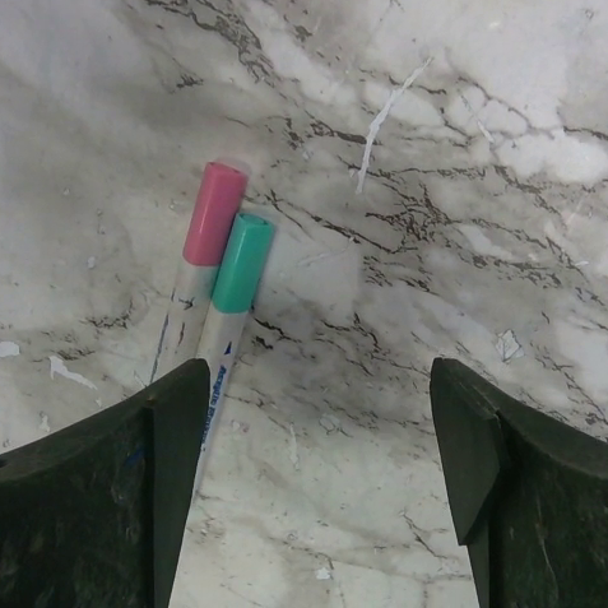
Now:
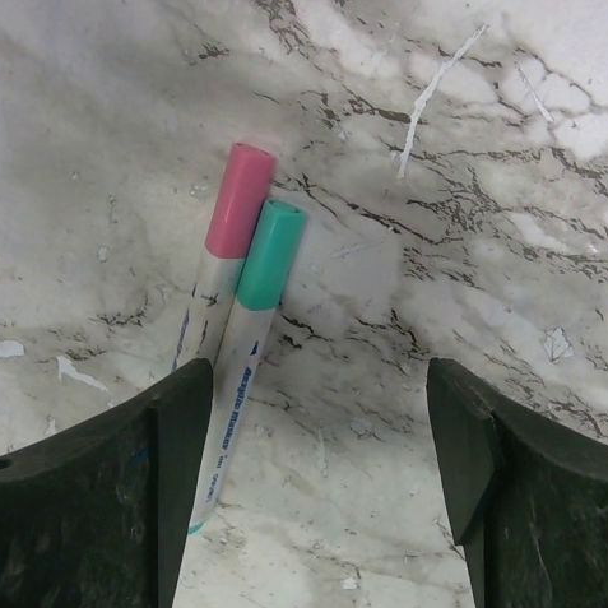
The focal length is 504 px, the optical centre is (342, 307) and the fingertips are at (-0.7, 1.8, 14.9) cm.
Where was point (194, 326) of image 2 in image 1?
[173, 328]
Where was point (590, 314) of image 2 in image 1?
[537, 317]
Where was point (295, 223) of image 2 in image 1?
[264, 234]
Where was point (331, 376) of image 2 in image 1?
[300, 375]
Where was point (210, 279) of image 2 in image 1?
[187, 285]
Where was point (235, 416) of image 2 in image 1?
[211, 411]
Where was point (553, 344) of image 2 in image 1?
[505, 346]
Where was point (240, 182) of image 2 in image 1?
[213, 197]
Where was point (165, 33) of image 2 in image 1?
[146, 66]
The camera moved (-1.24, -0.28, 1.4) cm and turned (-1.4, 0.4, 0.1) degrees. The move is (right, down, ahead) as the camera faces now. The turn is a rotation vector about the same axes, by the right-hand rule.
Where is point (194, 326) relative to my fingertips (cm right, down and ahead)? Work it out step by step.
Same point in image 1: (173, 328)
Lens distortion: small
With the camera's turn undone = (173, 328) rotated by (1.4, -0.4, -0.1) degrees = (169, 316)
Parallax in x = 169 - 194 = -25 px
Pixels from centre = 169 - 342 = -173 px
Depth = (focal length * move right - pixels from centre * move ahead) / parallax = (504 * (-1.24) - (-173) * 1.4) / (-25) = (-624.96 - (-242.2)) / (-25) = -382.76 / (-25) = 15.3 cm
Right of the camera = (x - centre x) * depth / focal length = (194 - 342) * 15.3 / 504 = -4.5 cm
Down from the camera = (y - centre y) * depth / focal length = (326 - 307) * 15.3 / 504 = 0.6 cm
Offset = (right, down, depth) - fingertips = (-4.5, 0.6, 15.3) - (-0.7, 1.8, 14.9) = (-3.8, -1.2, 0.4) cm
Would the fingertips close on that exact spot? maybe
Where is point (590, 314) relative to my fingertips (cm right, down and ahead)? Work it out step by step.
Same point in image 1: (537, 317)
Lens distortion: small
With the camera's turn undone = (537, 317) rotated by (1.4, -0.4, -0.1) degrees = (533, 304)
Parallax in x = 533 - 590 = -57 px
Pixels from centre = 533 - 342 = 191 px
Depth = (focal length * move right - pixels from centre * move ahead) / parallax = (504 * (-1.24) - 191 * 1.4) / (-57) = (-624.96 - 267.4) / (-57) = -892.36 / (-57) = 15.7 cm
Right of the camera = (x - centre x) * depth / focal length = (590 - 342) * 15.7 / 504 = 7.7 cm
Down from the camera = (y - centre y) * depth / focal length = (314 - 307) * 15.7 / 504 = 0.2 cm
Offset = (right, down, depth) - fingertips = (7.7, 0.2, 15.7) - (-0.7, 1.8, 14.9) = (8.4, -1.6, 0.8) cm
Would the fingertips close on that exact spot? no
